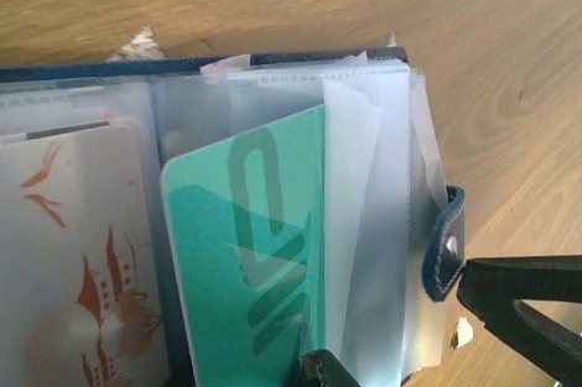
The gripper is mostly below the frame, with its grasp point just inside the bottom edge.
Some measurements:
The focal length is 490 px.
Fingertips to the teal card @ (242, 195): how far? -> 42 mm.
